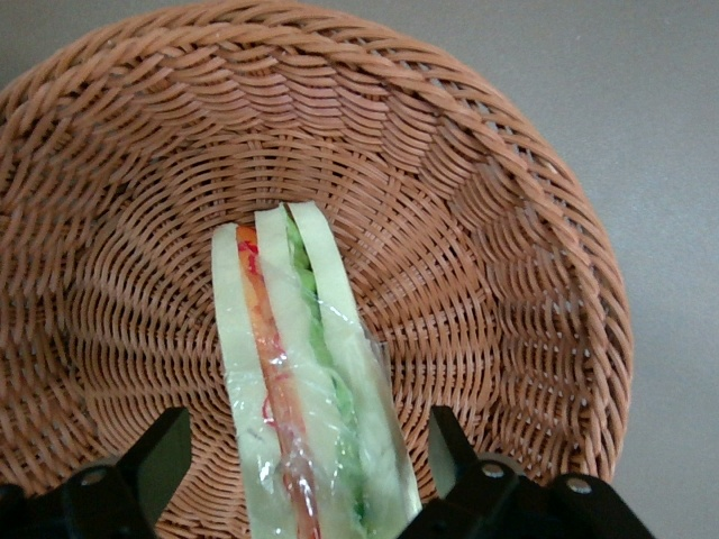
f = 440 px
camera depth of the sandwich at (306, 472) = 5 inches
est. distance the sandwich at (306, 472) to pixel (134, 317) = 5 inches
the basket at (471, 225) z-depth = 8 inches
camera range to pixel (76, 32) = 8 inches
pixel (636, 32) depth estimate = 8 inches
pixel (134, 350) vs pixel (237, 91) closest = pixel (237, 91)
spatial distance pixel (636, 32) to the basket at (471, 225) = 4 inches
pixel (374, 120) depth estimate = 7 inches
